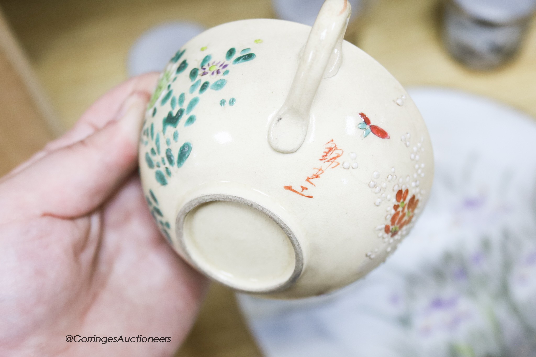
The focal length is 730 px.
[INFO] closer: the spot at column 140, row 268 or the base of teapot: the base of teapot
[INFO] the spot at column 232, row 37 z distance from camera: 233mm
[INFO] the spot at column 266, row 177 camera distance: 216mm
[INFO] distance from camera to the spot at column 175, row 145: 227mm
